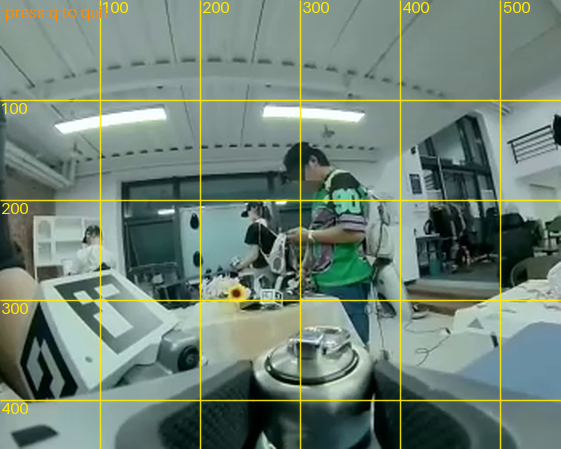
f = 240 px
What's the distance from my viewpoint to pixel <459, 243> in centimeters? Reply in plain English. Pixel <459, 243> has a depth from the camera of 417 centimetres.
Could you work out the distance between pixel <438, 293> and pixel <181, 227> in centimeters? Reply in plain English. Taking depth into account, pixel <438, 293> and pixel <181, 227> are 415 centimetres apart.
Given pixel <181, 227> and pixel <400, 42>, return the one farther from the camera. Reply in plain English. Ranking pixel <181, 227> and pixel <400, 42> by depth, the farther comes out as pixel <181, 227>.
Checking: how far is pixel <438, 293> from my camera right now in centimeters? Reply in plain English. The z-distance from the camera to pixel <438, 293> is 282 centimetres.
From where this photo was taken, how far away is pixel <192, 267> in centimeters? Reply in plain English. Pixel <192, 267> appears at a camera distance of 398 centimetres.
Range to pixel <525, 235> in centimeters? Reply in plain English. The distance between the lens and pixel <525, 235> is 171 centimetres.
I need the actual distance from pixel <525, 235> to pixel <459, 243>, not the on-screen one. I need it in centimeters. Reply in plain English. From pixel <525, 235> to pixel <459, 243> it is 278 centimetres.
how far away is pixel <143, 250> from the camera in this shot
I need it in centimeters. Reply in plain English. The distance from the camera to pixel <143, 250> is 385 centimetres.
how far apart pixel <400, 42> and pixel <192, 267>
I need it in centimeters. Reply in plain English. Pixel <192, 267> lies at a distance from pixel <400, 42> of about 417 centimetres.
